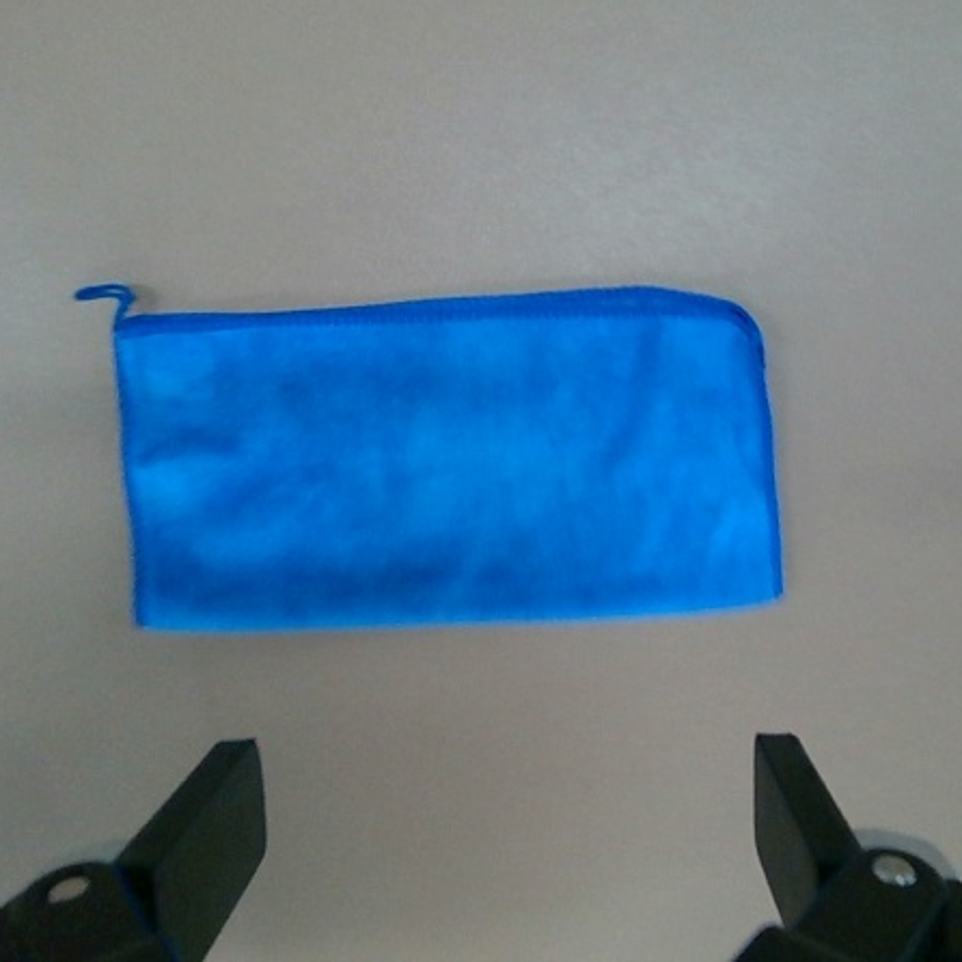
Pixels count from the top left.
whats the distance gripper tips -> the blue towel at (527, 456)
Use a full sentence. From the fingertips, the distance to the blue towel comes to 21.8 centimeters.
